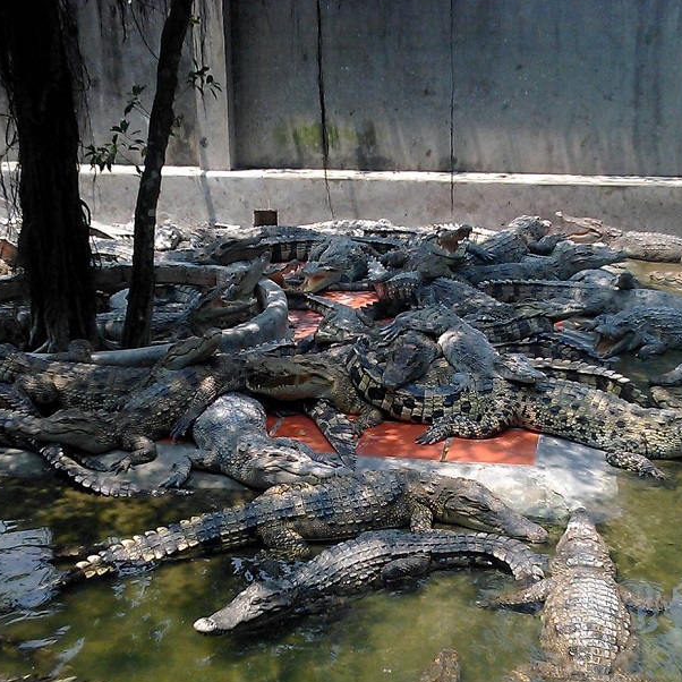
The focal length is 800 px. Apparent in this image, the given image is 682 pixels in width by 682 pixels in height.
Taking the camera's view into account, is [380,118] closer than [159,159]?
No

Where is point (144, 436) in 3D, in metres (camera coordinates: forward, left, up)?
(5.33, 1.32, -0.64)

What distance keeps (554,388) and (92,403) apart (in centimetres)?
326

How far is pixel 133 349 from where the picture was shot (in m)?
6.26

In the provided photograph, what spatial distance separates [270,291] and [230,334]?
1293 millimetres

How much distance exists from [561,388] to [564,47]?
23.5ft

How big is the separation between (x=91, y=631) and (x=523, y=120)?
974cm

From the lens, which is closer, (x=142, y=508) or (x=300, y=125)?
(x=142, y=508)

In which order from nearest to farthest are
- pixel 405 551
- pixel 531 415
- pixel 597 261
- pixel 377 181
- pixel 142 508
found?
pixel 405 551, pixel 142 508, pixel 531 415, pixel 597 261, pixel 377 181

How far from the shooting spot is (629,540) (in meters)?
4.22

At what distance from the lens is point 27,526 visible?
4.41m

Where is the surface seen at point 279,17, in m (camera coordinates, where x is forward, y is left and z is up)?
(11.94, 0.92, 4.79)

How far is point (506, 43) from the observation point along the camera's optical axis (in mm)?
11250

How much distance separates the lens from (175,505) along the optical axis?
15.3ft

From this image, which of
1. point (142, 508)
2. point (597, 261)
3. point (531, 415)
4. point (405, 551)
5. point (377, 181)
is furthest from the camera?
point (377, 181)

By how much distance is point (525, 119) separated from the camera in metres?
11.4

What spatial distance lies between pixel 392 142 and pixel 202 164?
116 inches

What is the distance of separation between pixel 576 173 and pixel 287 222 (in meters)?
4.26

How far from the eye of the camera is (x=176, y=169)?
494 inches

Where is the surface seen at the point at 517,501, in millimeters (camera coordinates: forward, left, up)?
(4617, -1018, -927)

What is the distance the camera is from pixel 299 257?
10530 mm

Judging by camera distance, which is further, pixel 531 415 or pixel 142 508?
pixel 531 415

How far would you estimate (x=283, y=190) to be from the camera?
478 inches
